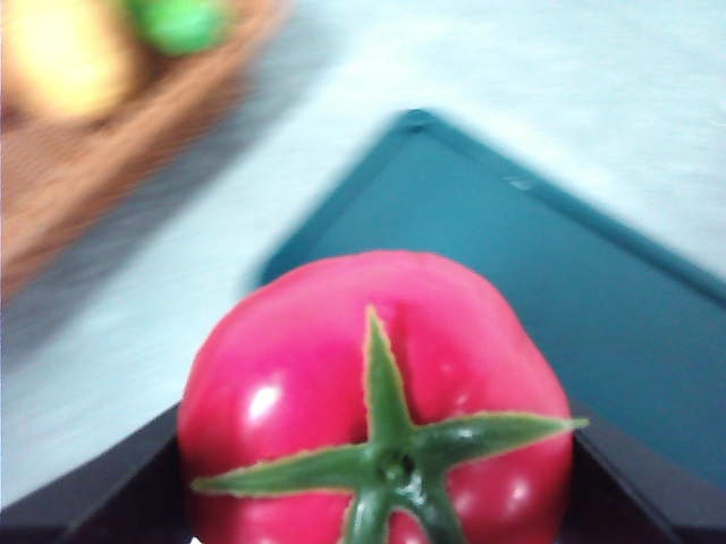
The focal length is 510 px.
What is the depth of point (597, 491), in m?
0.077
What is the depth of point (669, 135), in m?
0.302
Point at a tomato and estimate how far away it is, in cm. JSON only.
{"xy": [280, 390], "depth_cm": 7.9}
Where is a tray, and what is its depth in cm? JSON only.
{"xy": [64, 175], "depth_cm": 23.1}
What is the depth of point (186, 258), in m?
0.284
